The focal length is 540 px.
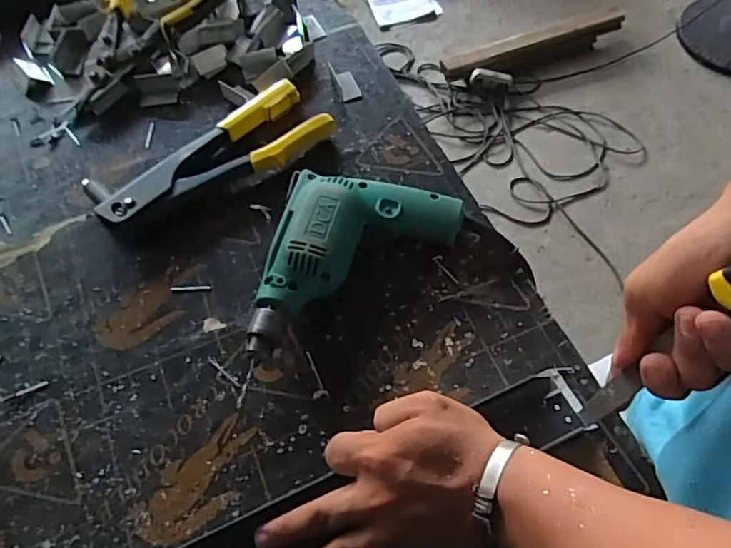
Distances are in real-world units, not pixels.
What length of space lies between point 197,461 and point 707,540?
34.6 cm

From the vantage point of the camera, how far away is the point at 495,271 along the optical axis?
500 millimetres

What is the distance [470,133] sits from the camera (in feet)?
5.306

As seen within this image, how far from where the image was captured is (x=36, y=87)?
648mm

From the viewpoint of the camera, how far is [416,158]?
1.881 ft

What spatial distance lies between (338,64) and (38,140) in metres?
0.348

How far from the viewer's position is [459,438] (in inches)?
13.14

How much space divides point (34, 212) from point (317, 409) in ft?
1.190

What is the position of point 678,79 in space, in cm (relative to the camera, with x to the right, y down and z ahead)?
(100.2, -62.2, 174.3)

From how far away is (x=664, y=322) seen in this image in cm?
30.1

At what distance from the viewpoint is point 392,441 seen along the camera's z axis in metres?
0.335

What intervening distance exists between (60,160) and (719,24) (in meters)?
2.033

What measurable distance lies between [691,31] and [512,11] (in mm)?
576

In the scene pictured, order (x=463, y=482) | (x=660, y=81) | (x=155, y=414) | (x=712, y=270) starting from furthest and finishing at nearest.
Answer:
1. (x=660, y=81)
2. (x=155, y=414)
3. (x=463, y=482)
4. (x=712, y=270)

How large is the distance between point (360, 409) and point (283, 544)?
0.126 m

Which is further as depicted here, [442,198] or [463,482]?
[442,198]

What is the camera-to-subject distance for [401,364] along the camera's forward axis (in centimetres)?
46.2

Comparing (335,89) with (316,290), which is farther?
(335,89)

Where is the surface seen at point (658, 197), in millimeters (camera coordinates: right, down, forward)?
(815, -214, 1516)

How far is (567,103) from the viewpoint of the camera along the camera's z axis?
1682 millimetres

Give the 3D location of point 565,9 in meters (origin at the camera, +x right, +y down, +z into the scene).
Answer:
(0.683, -0.902, 1.858)

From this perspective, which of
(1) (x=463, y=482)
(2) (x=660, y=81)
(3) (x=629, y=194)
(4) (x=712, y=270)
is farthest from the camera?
(2) (x=660, y=81)

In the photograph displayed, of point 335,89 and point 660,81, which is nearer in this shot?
point 335,89
